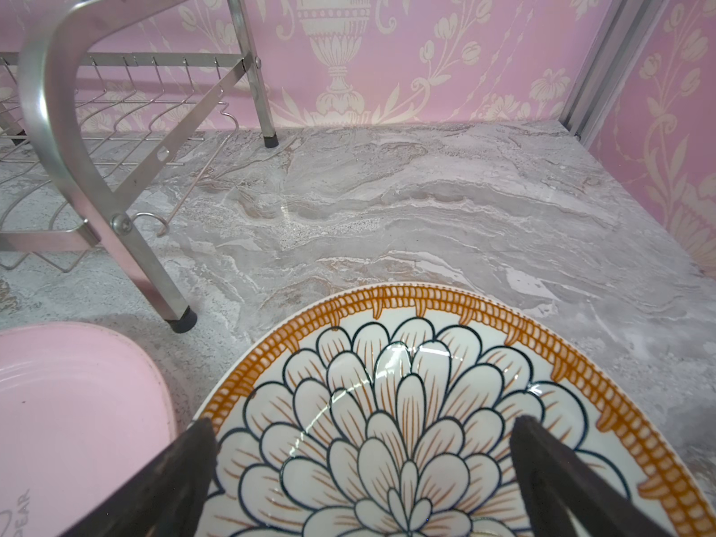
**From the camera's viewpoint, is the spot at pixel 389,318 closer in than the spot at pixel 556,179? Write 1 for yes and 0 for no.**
1

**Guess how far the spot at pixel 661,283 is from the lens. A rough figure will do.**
22 cm

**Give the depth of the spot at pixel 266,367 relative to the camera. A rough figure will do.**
16 cm

